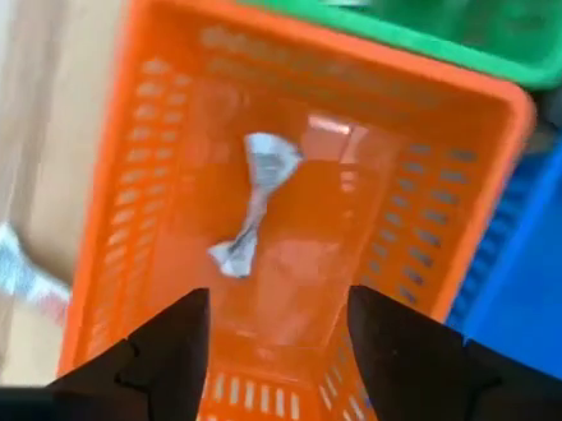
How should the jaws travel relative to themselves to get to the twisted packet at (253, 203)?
Left 0.4 cm, up 0.7 cm, forward 6.7 cm.
